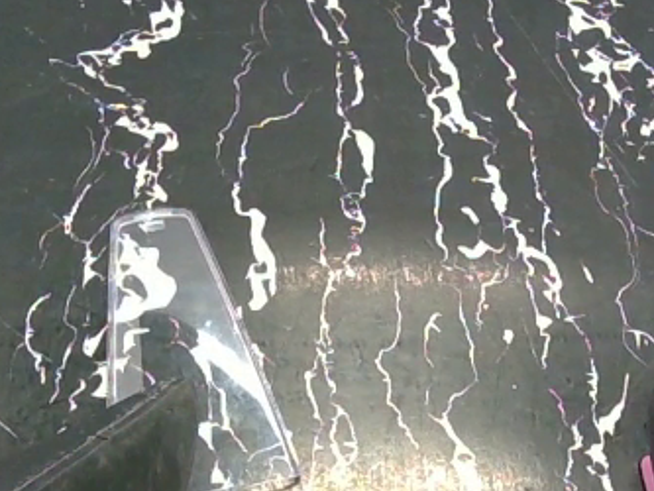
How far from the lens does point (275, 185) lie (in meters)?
0.39

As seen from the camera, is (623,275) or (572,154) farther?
(572,154)

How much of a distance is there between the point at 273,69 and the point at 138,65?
6.8 cm

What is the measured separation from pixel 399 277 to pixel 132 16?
0.20 metres

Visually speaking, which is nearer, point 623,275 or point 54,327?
point 54,327

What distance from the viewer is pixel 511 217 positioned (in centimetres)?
40.2

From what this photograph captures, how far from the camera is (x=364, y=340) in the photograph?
363mm

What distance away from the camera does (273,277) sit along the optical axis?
372 millimetres

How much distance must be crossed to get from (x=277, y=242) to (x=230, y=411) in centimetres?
8.6

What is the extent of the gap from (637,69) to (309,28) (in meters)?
0.20

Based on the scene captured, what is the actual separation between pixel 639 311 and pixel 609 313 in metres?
0.02

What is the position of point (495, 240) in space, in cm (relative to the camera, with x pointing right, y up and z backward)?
(8.8, 0.3, -39.5)

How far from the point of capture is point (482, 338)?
37.0cm

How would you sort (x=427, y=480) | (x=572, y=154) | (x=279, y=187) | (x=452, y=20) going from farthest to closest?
(x=452, y=20)
(x=572, y=154)
(x=279, y=187)
(x=427, y=480)

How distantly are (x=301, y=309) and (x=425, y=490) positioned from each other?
10.1cm

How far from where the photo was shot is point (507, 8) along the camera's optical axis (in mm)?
467

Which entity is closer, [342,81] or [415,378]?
[415,378]

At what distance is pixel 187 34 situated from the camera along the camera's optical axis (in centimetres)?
42.9

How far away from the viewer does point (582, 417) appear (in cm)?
35.7

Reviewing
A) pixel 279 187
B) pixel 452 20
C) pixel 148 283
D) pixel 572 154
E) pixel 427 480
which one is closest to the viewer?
pixel 427 480

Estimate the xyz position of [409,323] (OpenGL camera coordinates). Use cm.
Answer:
(4.0, -3.8, -36.9)

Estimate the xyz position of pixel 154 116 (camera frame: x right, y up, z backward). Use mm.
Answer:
(-84, 63, -404)

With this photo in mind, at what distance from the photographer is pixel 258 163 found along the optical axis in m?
0.40
